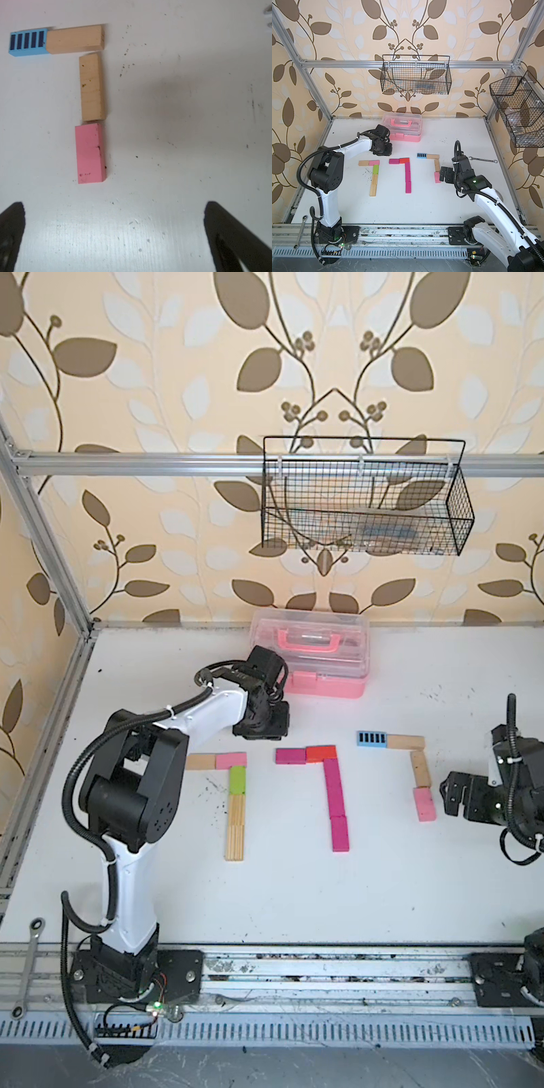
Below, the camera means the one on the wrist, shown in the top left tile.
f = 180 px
the light pink block at (91, 153) side relative to gripper (left/right) - left
gripper approach distance the light pink block at (91, 153) - 4.0 inches
